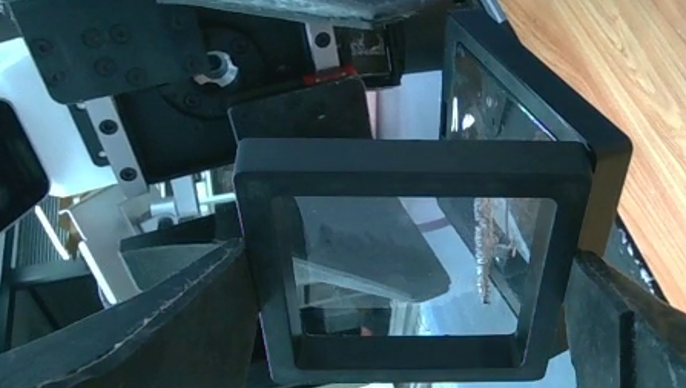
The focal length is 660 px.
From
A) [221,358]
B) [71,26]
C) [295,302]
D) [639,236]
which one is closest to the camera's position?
[221,358]

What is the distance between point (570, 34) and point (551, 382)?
281mm

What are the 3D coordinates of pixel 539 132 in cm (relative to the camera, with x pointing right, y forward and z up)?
(4.4, 14.2, 1.4)

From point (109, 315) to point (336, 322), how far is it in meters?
0.067

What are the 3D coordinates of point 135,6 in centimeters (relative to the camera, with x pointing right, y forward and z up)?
(-6.2, 21.1, 5.8)

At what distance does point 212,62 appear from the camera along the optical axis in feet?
0.786

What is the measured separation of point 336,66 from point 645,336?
17.7 cm

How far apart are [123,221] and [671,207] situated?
0.847 feet

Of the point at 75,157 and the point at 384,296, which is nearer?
the point at 384,296

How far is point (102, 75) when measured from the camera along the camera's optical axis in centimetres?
22.1

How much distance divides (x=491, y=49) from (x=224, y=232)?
0.127 meters

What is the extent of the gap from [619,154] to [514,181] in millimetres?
22

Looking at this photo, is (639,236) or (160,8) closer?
(160,8)

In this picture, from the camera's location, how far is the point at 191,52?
0.732ft

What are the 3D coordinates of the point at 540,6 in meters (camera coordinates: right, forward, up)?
(0.133, 0.424, 0.126)

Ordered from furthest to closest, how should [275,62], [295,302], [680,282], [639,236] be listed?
1. [639,236]
2. [680,282]
3. [275,62]
4. [295,302]

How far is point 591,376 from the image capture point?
0.385 feet

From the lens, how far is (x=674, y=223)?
318 millimetres

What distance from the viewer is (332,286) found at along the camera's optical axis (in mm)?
144

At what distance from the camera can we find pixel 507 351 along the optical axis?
0.526ft

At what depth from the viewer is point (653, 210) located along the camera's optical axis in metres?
0.336

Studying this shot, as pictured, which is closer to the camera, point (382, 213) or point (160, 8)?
point (382, 213)

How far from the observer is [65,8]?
0.207m
